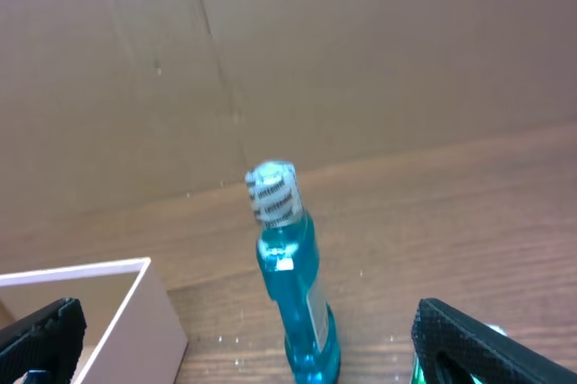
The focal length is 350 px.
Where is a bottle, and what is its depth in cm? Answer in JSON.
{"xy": [287, 257], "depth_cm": 19.9}
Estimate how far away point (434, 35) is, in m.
0.500
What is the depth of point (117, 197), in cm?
68.8
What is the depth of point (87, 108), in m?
0.605
